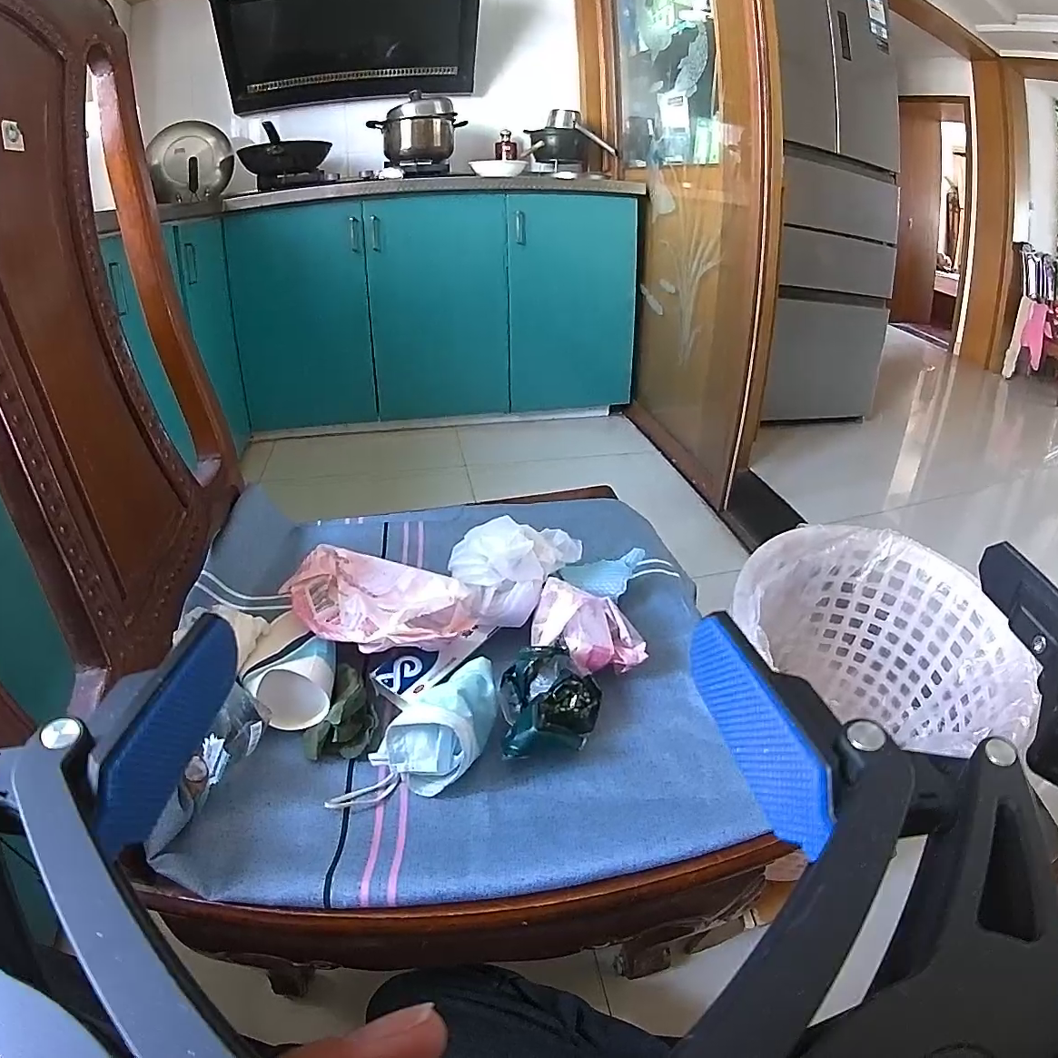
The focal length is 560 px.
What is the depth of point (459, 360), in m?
1.733
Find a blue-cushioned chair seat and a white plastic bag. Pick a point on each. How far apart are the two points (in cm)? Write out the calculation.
Blue-cushioned chair seat: at (653, 793), depth ≈ 27.6 cm
White plastic bag: at (507, 559), depth ≈ 38.1 cm
Gap in the image plane ≈ 15.4 cm
Depth gap = 38.1 - 27.6 = 10.5 cm
Straight-line distance = √(gap in the image plane² + depth gap²) = √(15.4² + 10.5²) = 18.6 cm
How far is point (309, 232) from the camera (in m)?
1.495
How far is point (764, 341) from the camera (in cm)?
117.7
